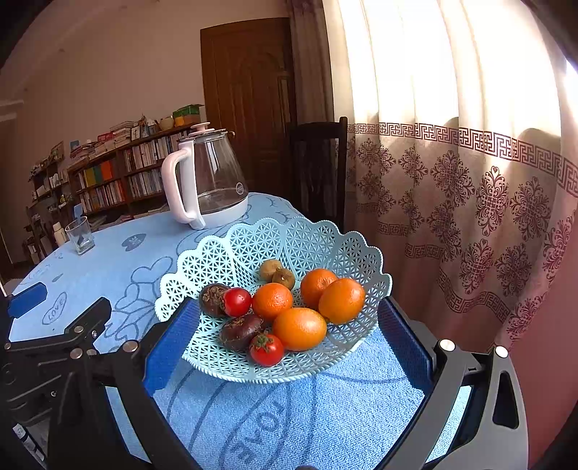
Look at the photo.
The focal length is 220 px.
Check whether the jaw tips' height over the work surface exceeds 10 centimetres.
No

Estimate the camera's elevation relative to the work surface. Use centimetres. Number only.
17.0

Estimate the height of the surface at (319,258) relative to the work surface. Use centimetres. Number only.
1.6

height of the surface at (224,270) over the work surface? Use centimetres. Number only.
1.6

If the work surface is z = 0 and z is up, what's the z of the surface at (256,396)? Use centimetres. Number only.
0.0

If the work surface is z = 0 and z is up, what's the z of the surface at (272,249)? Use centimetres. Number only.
2.0

